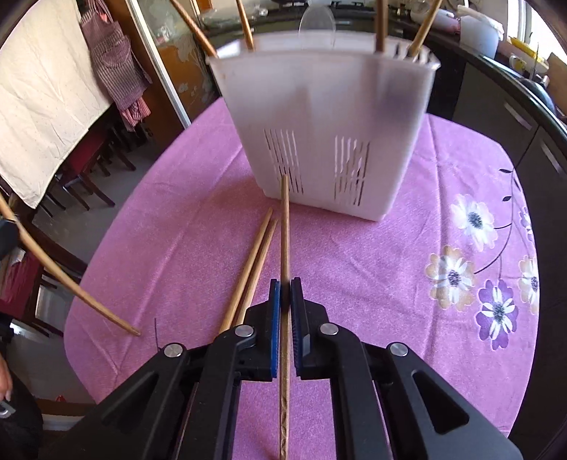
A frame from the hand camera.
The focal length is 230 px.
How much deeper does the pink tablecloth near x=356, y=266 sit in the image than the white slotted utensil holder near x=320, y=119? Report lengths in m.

Approx. 0.059 m.

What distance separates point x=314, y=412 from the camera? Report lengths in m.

Approx. 0.132 m.

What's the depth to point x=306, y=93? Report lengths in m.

Approx. 0.115 m.

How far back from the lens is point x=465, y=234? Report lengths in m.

Approx. 0.182 m.

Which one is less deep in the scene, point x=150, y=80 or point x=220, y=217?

Point x=220, y=217.

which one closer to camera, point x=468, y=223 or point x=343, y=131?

Point x=343, y=131.

